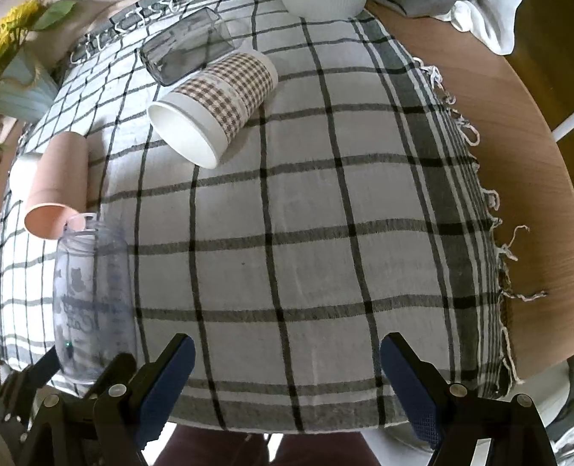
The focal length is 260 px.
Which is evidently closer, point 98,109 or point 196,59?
point 196,59

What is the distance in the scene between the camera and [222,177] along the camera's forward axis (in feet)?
0.657

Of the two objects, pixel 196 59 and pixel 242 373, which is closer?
pixel 242 373

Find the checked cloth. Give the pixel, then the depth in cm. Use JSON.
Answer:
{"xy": [305, 227], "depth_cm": 18.1}

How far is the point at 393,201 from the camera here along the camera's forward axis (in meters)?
0.177

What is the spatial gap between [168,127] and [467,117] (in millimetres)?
269

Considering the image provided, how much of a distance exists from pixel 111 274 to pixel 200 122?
0.500ft

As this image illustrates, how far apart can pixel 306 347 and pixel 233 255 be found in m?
0.081

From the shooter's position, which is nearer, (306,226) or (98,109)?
(306,226)

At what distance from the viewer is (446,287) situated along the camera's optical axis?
156mm

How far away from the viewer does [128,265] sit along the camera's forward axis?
7.63 inches

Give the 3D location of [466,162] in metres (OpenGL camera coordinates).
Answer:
(0.145, 0.062, -0.174)

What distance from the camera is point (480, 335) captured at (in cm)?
14.3

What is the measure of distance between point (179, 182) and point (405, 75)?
231mm

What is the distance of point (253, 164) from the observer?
0.199m

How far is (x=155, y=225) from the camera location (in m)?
0.199

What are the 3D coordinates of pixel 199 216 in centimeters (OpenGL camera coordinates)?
(-6.7, 1.3, -19.4)

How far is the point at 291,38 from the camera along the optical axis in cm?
23.9
